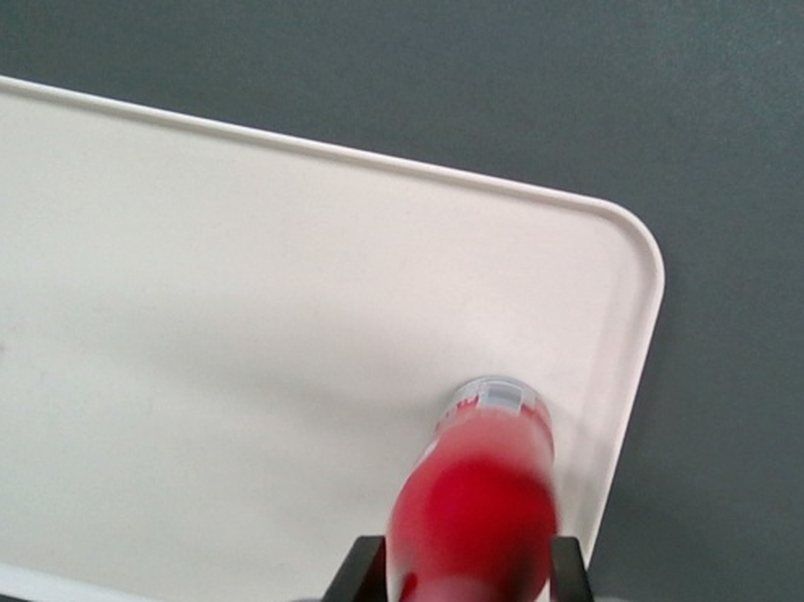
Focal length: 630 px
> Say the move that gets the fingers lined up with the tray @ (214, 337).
12.0 centimetres left and 4.4 centimetres up
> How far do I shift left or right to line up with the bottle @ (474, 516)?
0.5 centimetres right
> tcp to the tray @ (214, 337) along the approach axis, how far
13.6 centimetres
